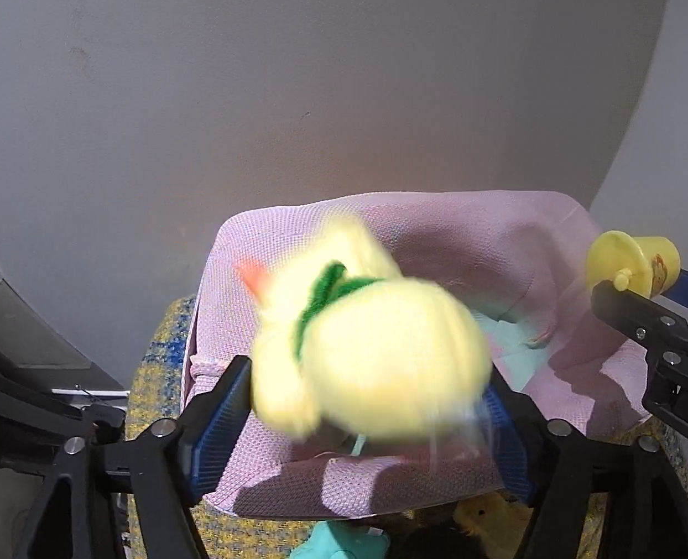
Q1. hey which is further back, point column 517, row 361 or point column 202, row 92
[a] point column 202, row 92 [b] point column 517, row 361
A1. [b]

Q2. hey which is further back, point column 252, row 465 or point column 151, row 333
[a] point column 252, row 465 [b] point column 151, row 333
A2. [b]

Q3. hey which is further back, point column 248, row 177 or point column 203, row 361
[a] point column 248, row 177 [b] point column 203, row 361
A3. [a]

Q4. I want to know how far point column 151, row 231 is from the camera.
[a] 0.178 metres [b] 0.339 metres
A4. [b]

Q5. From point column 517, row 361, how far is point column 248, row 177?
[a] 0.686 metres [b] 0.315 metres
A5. [b]

